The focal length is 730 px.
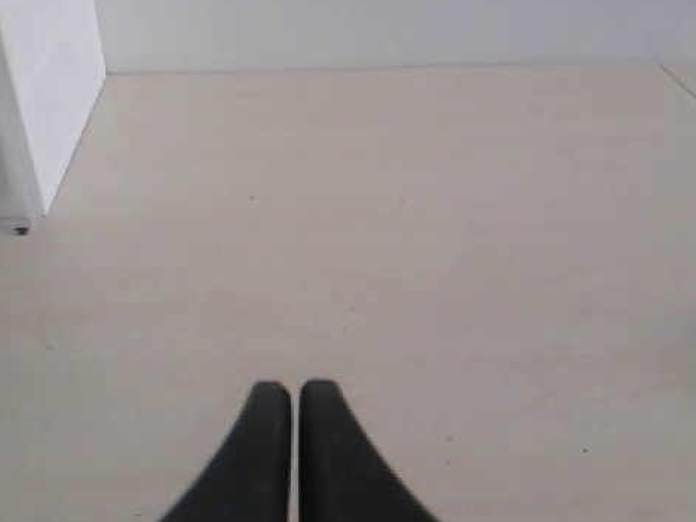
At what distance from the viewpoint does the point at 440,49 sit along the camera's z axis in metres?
0.659

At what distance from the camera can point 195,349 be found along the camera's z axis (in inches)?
14.90

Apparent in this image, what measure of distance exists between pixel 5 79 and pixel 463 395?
304 millimetres

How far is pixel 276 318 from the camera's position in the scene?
15.71 inches

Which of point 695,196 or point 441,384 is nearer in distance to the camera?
point 441,384

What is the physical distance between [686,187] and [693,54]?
22.9 cm

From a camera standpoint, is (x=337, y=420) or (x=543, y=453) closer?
(x=337, y=420)

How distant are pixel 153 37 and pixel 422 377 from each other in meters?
0.418

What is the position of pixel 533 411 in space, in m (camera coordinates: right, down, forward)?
(0.087, 0.071, 0.354)

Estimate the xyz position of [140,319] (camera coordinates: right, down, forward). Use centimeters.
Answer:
(-11.3, 3.2, 39.4)

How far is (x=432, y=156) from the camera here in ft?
1.792

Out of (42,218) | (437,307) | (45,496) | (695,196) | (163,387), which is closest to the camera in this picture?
(45,496)

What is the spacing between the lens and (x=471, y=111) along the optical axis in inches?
23.96

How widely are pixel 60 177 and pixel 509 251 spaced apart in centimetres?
30.8

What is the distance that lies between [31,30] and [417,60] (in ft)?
1.125

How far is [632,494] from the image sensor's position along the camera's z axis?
1.051ft

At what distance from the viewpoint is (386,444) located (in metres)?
0.335

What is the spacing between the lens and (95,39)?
60.8 cm

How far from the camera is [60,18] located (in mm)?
502

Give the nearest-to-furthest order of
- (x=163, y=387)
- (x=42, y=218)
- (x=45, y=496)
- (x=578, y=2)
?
(x=45, y=496) < (x=163, y=387) < (x=42, y=218) < (x=578, y=2)

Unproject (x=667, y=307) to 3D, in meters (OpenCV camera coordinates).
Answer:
(0.175, 0.025, 0.417)

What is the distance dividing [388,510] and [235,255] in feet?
1.216

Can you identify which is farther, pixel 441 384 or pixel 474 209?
pixel 474 209
